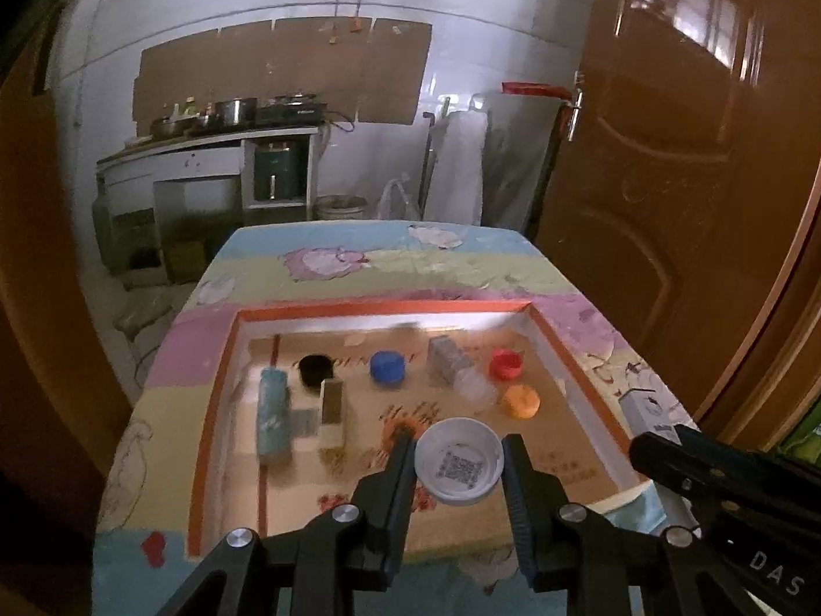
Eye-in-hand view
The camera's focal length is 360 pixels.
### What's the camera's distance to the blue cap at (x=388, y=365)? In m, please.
0.288m

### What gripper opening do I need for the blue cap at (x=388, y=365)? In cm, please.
3.0cm

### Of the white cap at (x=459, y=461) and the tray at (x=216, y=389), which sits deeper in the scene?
the tray

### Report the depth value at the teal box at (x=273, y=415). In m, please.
0.226m

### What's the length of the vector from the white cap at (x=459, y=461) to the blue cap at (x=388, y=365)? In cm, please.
18.4cm

